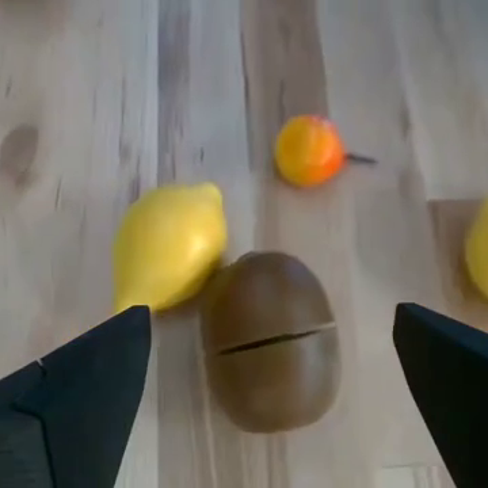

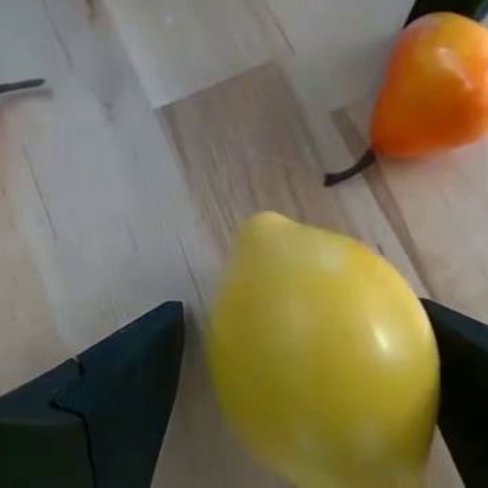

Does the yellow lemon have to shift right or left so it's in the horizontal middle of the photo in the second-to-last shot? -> right
